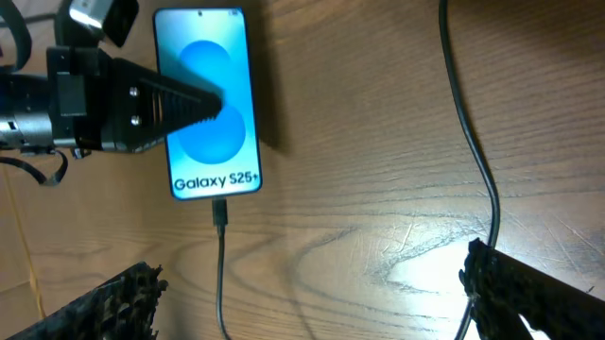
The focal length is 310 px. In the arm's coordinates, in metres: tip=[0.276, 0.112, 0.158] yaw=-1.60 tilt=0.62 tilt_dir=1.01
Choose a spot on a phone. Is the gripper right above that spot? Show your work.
Phone: at (213, 155)
Going straight down, the gripper lands at: (416, 190)
Error right in the image ≈ -0.146 m
Error up in the image ≈ 0.025 m
Image right, in the arm's axes = (cos(yaw), sin(yaw)) = (cos(-1.60), sin(-1.60)) = (-0.029, -1.000)
Image up, in the arm's axes = (-sin(yaw), cos(yaw)) = (1.000, -0.029)
Move = error right · image right + error up · image up = -0.146 · (-0.029, -1.000) + 0.025 · (1.000, -0.029) = (0.029, 0.145) m
New position = tip + move = (0.276, 0.112) + (0.029, 0.145) = (0.305, 0.257) m
Distance to move = √(0.029² + 0.145²) = 0.148 m
Lined up (within 0.02 m)? 0.148 ≥ 0.02, so no
